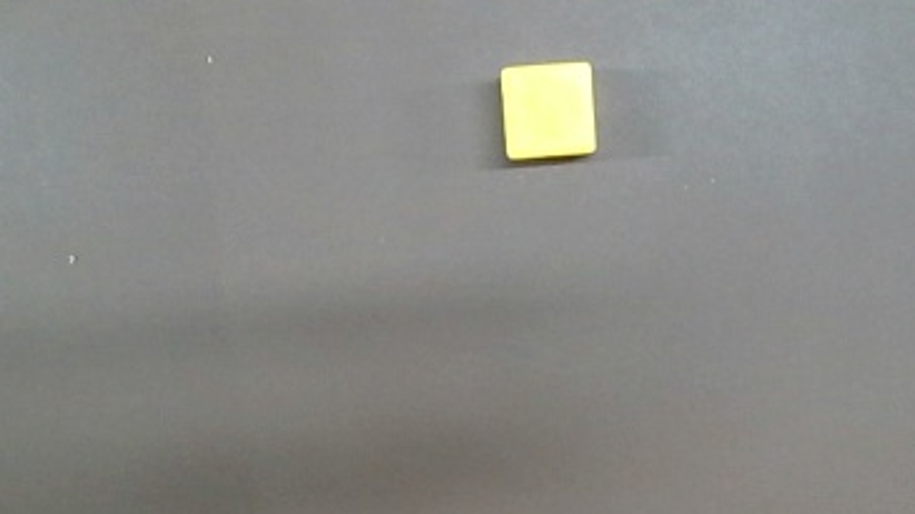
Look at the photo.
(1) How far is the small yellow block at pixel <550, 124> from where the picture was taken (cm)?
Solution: Roughly 54.3 centimetres.
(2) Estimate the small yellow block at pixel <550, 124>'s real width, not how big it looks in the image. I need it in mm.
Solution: Best guess: 49 millimetres.
